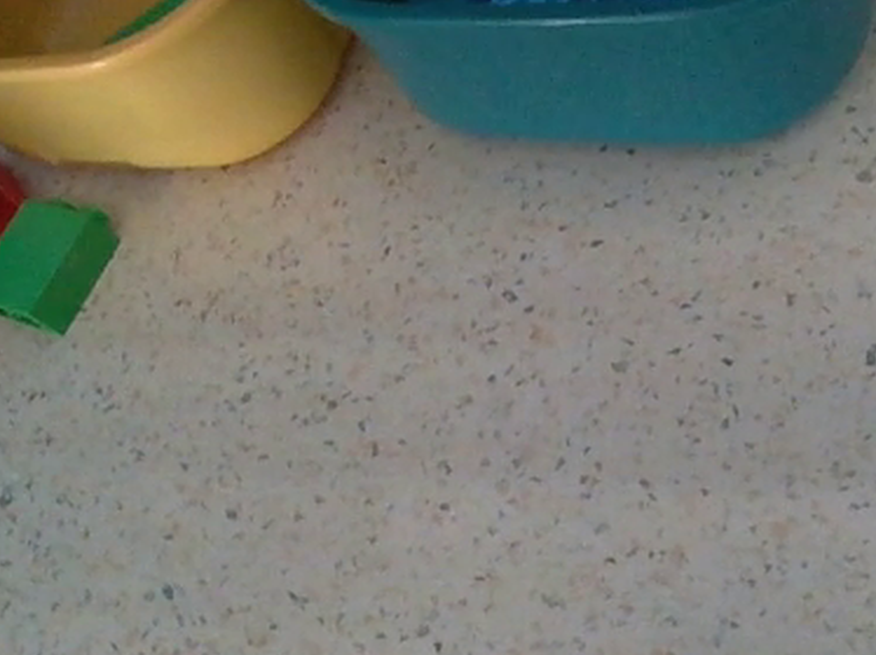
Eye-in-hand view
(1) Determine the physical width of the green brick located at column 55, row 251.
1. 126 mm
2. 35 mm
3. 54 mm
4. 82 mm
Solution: 2
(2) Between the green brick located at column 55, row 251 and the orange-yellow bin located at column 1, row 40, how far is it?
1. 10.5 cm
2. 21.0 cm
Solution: 1
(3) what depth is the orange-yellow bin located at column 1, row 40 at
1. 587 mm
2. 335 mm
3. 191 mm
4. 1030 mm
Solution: 2
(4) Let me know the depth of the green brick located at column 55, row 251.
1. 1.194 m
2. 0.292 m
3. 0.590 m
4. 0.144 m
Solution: 2
